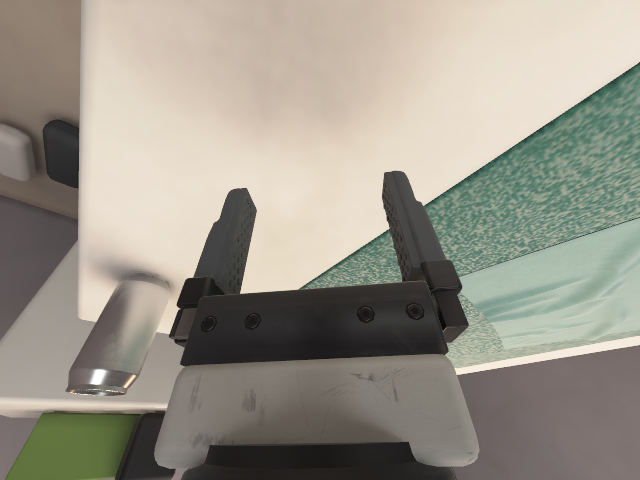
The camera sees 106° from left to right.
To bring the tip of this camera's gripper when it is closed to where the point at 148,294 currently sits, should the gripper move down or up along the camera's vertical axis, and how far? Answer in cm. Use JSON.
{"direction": "down", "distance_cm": 8.8}

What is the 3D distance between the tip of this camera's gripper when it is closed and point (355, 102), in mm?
64

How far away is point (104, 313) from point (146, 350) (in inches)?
2.32

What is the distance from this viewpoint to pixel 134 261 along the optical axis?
0.272 m

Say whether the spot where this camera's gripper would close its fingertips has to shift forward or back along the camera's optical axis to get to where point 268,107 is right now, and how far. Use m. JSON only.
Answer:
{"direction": "forward", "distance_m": 0.018}

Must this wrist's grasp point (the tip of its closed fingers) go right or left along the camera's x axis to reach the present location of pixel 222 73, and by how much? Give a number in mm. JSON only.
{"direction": "left", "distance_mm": 51}

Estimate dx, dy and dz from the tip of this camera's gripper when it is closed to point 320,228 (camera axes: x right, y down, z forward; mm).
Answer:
(3, 14, 106)

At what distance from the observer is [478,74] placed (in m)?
0.134

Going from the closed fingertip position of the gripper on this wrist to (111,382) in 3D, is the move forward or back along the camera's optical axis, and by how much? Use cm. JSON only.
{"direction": "forward", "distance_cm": 10.2}

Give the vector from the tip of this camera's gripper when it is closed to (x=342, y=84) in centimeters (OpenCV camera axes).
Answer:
(1.5, -6.3, 0.9)

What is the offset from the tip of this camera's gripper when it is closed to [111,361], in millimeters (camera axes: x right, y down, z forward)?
(-199, 142, 105)

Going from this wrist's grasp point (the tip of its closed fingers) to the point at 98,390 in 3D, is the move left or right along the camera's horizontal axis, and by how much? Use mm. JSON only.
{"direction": "left", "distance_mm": 215}

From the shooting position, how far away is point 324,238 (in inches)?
9.68

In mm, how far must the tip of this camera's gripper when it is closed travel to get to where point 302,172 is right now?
62

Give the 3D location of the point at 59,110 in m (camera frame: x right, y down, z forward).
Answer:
(-0.918, -0.456, 0.853)

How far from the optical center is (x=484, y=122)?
15.5cm

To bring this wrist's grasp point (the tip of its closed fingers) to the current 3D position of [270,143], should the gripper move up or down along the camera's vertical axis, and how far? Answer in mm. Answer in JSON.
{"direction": "up", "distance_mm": 40}

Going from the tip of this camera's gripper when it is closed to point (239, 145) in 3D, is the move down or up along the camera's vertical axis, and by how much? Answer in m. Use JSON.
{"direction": "up", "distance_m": 0.039}

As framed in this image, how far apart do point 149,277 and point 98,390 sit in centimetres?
11.7

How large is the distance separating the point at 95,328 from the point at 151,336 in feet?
0.166
